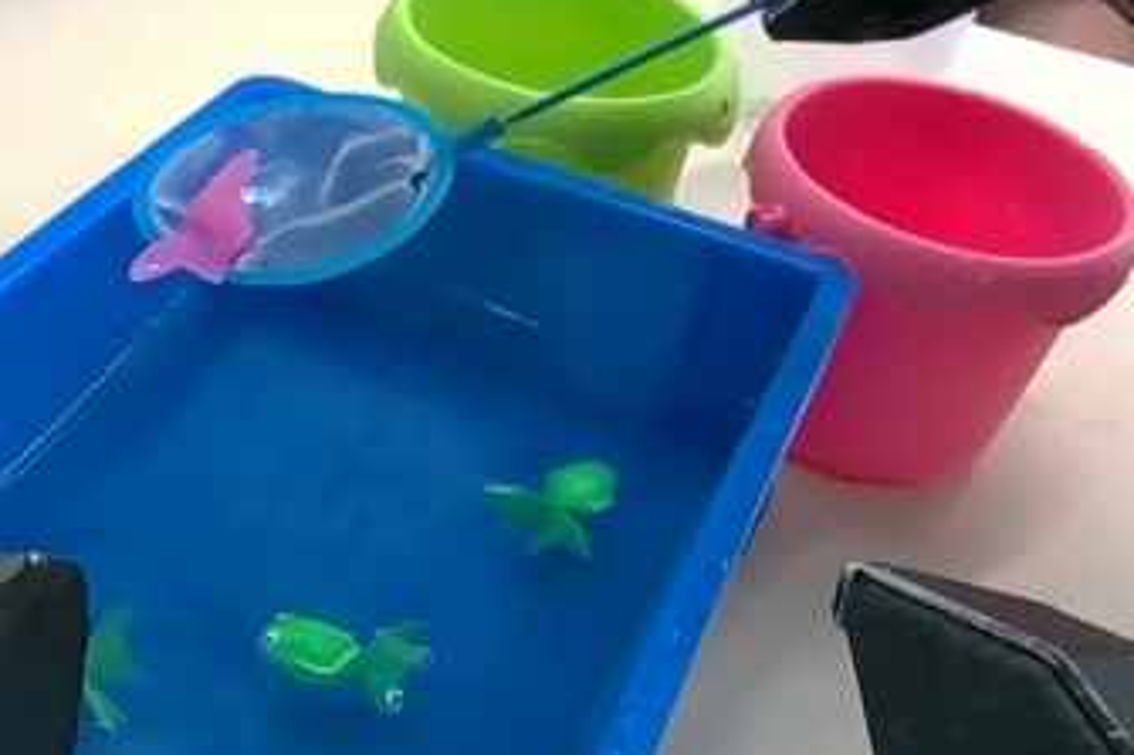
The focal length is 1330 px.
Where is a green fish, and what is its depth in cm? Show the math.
Location: (577, 492)
Edges: (499, 509), (607, 509)
Apparent size = 607 - 499 = 108 px
Physical size ≈ 3.1 cm
Depth = focal length × physical size / apparent size = 1330 × 3.1 / 108 = 38.2 cm
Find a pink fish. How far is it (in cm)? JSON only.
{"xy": [214, 238], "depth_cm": 32.4}
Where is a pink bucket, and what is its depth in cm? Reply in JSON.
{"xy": [983, 225], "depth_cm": 42.9}
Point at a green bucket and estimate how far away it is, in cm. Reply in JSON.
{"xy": [539, 35], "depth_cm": 46.9}
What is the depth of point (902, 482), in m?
0.409
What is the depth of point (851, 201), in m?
0.425
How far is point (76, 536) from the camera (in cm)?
33.9
